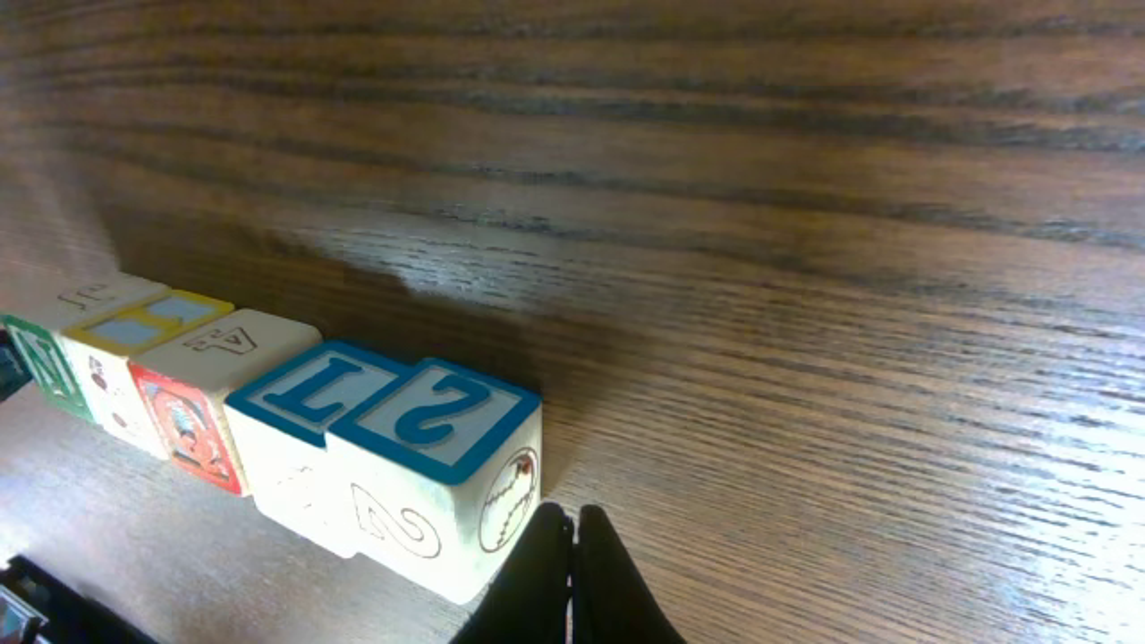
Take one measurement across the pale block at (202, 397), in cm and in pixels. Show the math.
Real size ≈ 3.9 cm
Endpoints: (173, 458), (244, 310)
Size in the image = sqrt((244 - 173)^2 + (458 - 310)^2) = 164 px
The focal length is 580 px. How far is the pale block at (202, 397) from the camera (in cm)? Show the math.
Distance = focal length * real size / size in the image = 580 * 3.9 / 164 = 13.8 cm
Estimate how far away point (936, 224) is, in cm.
7.2
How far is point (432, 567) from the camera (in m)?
0.105
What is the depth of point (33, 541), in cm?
41.5
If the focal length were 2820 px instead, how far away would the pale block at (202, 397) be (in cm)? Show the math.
Distance = focal length * real size / size in the image = 2820 * 3.9 / 164 = 67.1 cm
